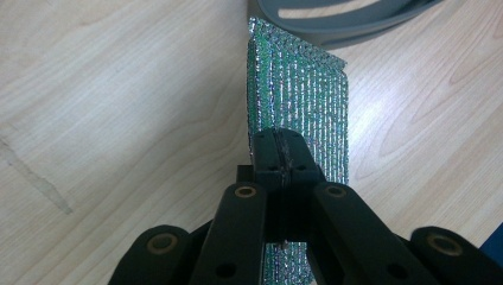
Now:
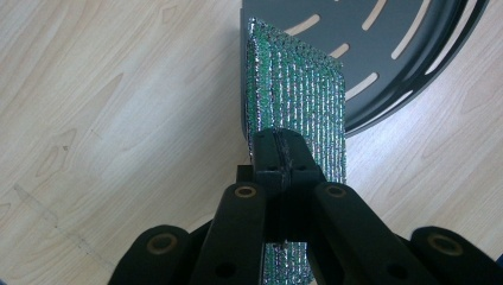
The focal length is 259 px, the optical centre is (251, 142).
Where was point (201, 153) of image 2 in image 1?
[189, 43]
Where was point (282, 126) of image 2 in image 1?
moved
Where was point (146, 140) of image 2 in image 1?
[115, 16]
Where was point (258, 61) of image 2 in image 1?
moved
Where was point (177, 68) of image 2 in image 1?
out of view
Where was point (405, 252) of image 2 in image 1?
on the gripper
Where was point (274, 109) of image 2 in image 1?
moved
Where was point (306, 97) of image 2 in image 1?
moved
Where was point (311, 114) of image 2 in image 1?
moved
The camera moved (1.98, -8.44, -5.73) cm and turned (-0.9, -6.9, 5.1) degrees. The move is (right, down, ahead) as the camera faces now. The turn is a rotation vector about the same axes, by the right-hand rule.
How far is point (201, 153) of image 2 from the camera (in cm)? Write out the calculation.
Same point in image 1: (189, 43)
Lens distortion: small
Without the rotation = (189, 43) rotated by (0.9, 6.9, -5.1) degrees = (212, 45)
Disparity in y = 45 − 153 = -108 px
Pixels from centre = 45 − 142 = -97 px
Depth = (focal length × move down − pixels from centre × move ahead) / disparity = (259 × (-8.44) − (-97) × (-5.73)) / (-108) = (-2185.96 − 555.81) / (-108) = -2741.77 / (-108) = 25.4 cm
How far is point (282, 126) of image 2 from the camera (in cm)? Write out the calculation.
Same point in image 1: it moved, so can't triangulate
Depth by eye ≈ 13.5 cm
